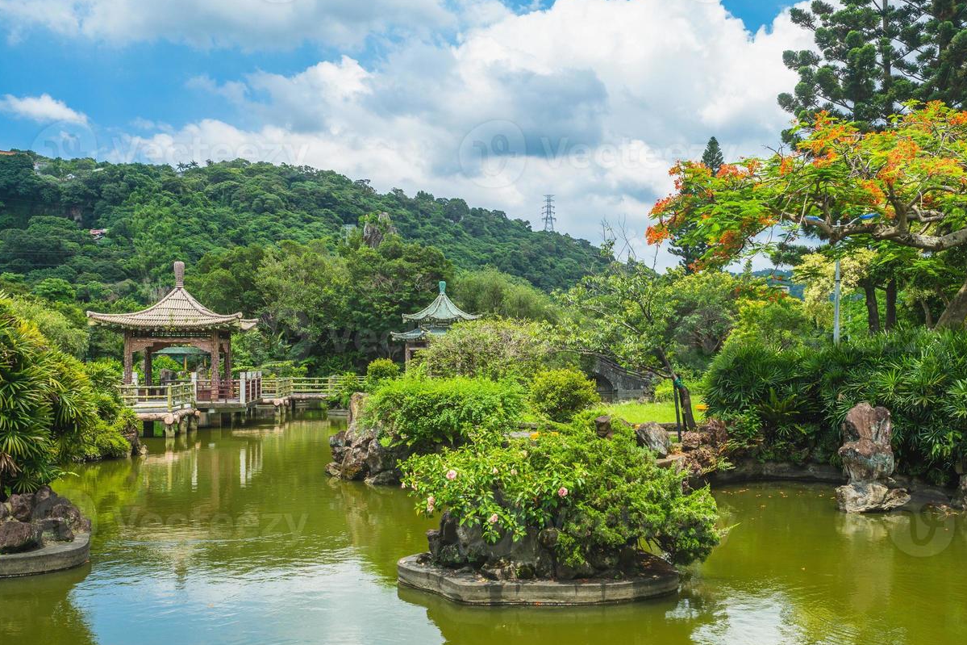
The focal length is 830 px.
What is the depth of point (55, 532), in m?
7.469
